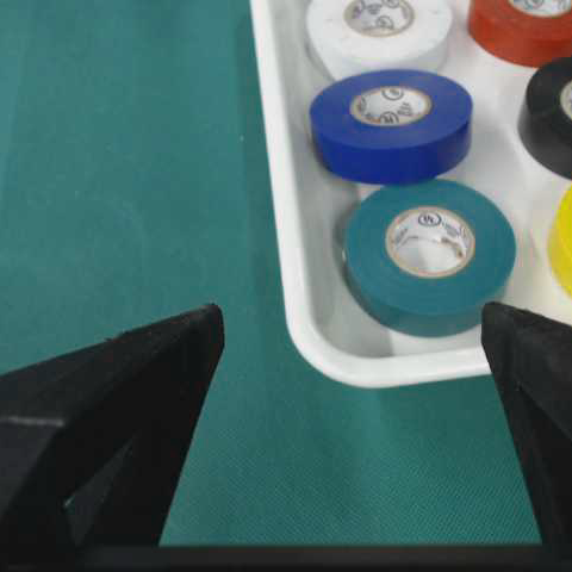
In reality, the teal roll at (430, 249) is 3 inches wide.
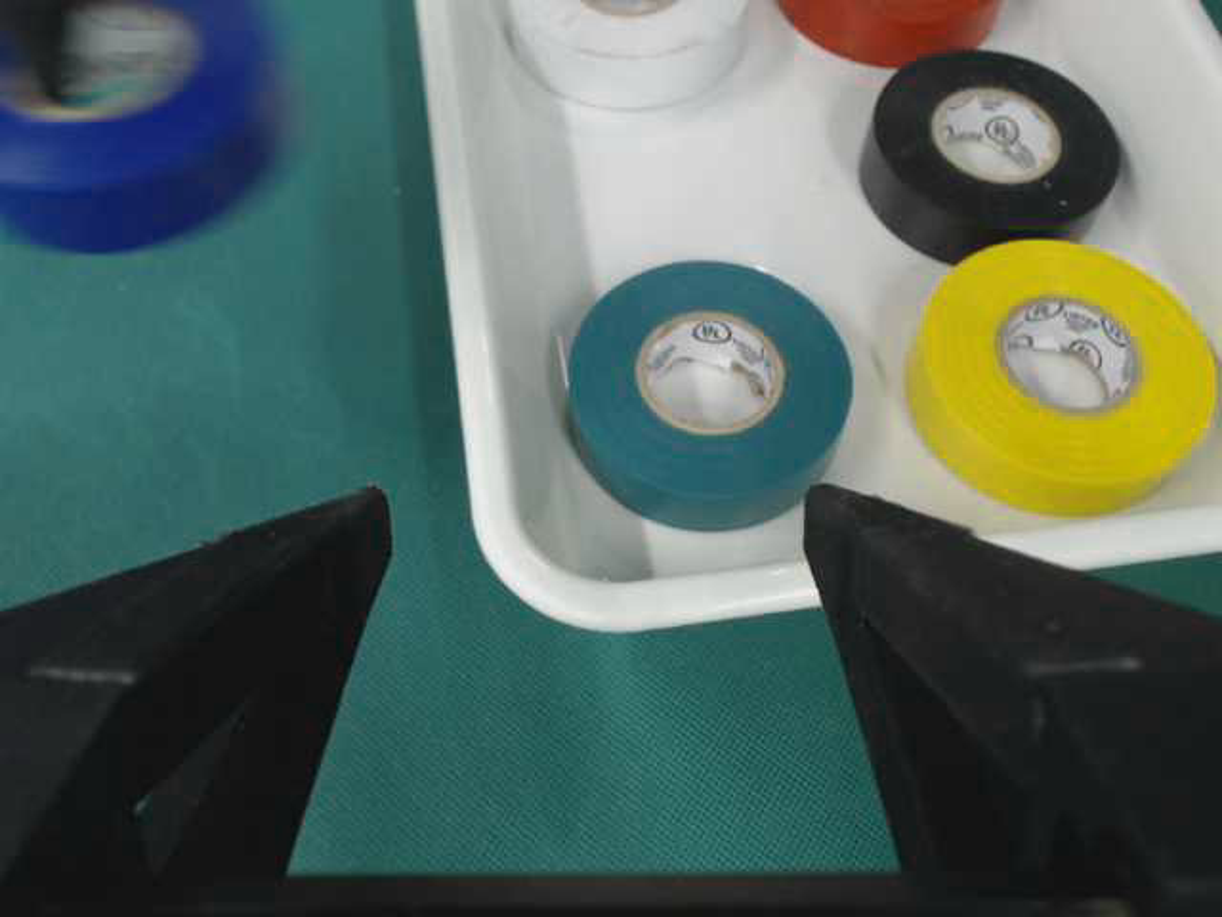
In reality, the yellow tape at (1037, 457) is 3 inches wide.
